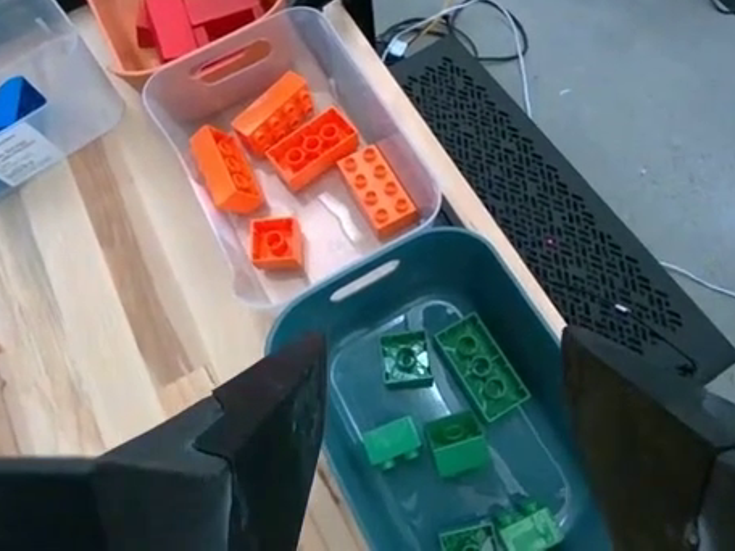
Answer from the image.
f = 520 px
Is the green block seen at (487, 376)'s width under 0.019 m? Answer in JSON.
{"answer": false}
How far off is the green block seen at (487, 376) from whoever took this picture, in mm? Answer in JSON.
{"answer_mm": 341}
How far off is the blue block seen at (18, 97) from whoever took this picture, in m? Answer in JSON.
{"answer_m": 0.413}
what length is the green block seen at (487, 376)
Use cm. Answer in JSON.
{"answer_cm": 6.5}
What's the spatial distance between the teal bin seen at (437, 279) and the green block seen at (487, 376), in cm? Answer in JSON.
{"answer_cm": 7.2}
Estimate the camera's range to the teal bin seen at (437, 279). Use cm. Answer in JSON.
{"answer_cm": 35.6}
